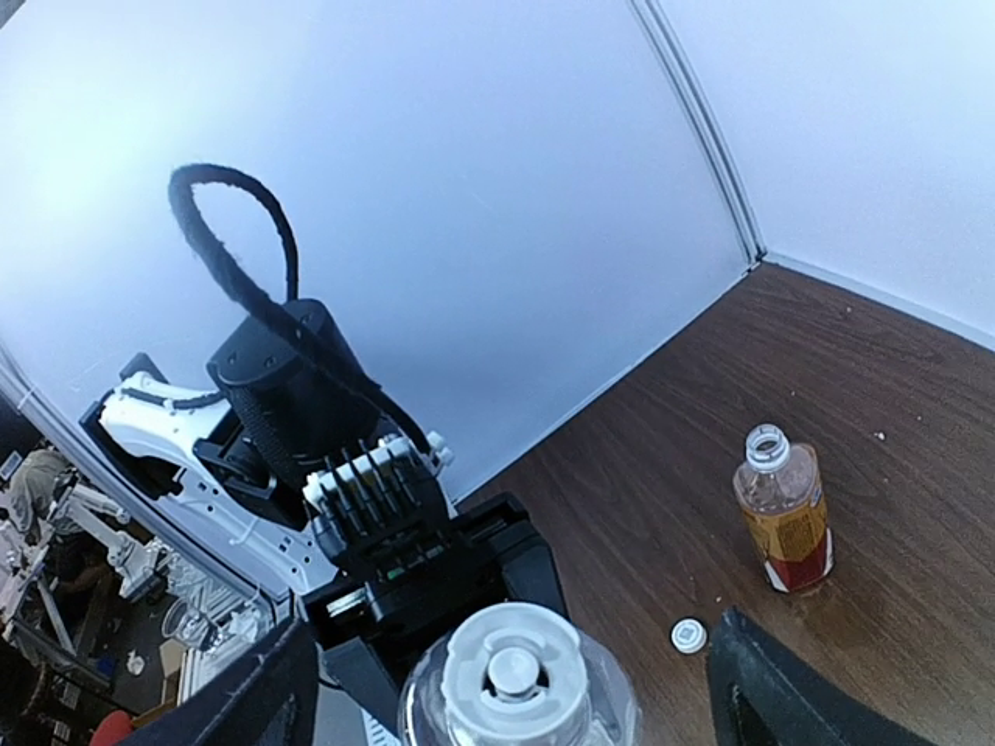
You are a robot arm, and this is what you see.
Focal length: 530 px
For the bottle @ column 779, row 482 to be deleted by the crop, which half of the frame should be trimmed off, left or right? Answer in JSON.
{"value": "right"}
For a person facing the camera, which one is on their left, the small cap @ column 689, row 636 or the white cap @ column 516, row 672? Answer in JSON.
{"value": "the small cap"}
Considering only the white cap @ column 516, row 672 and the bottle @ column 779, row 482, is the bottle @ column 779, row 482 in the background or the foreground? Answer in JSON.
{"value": "the background"}
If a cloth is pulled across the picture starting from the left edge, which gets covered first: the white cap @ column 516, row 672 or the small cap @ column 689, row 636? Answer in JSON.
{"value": "the white cap"}
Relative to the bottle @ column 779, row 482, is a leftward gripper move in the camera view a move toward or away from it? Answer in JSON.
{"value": "away from"}
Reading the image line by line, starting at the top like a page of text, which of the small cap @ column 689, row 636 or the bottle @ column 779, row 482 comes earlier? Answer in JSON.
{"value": "the bottle"}
